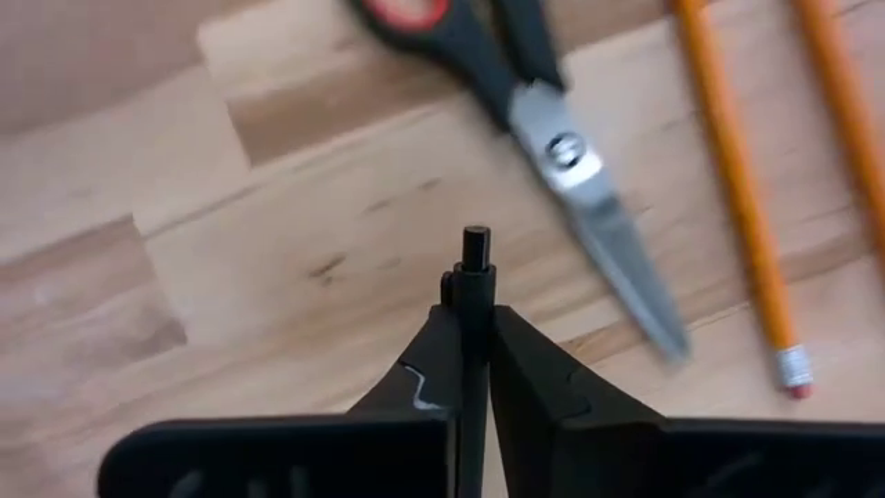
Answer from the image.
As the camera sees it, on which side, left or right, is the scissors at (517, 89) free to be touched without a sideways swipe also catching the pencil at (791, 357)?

left

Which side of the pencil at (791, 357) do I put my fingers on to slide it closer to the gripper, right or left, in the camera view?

right

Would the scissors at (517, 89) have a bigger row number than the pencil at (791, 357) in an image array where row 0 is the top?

no

